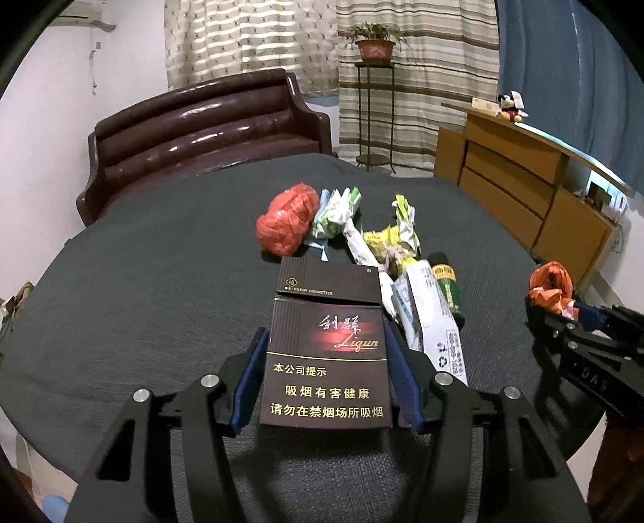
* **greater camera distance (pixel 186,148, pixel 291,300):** pixel 186,148
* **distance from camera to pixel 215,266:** 216 mm
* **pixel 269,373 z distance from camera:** 91 mm
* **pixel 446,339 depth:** 118 mm
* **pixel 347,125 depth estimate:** 1846 mm
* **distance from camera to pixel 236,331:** 161 mm
